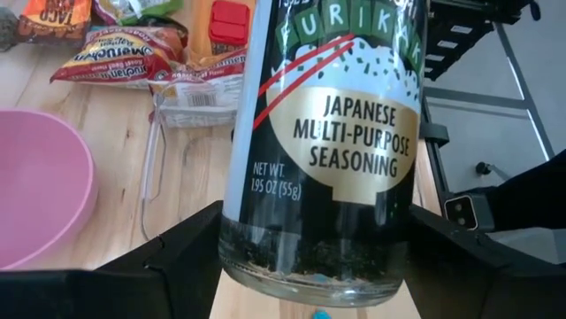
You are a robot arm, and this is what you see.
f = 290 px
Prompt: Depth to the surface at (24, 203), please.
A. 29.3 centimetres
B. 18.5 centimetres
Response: A. 29.3 centimetres

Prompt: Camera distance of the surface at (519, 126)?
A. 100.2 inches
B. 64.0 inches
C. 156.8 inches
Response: B. 64.0 inches

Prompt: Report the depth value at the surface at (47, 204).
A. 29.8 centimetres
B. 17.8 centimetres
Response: A. 29.8 centimetres

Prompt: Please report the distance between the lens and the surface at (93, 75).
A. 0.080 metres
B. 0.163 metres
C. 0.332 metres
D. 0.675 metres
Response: C. 0.332 metres

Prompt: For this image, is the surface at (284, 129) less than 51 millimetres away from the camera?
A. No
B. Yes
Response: A. No

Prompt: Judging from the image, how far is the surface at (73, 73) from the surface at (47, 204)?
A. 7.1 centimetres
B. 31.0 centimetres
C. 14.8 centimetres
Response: C. 14.8 centimetres

